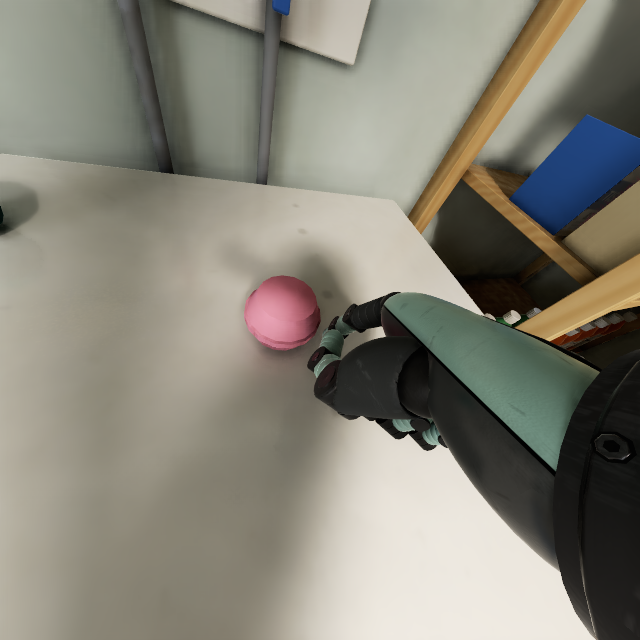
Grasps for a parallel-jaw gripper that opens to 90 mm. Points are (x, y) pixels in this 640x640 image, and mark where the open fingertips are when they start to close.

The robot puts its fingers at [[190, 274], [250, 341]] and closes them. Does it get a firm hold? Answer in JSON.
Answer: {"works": false, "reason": "slips"}

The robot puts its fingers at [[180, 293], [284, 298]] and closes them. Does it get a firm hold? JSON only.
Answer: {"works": false, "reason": "finger_hits_object"}

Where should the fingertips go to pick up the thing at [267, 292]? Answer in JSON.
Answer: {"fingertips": [[230, 305], [330, 330]]}

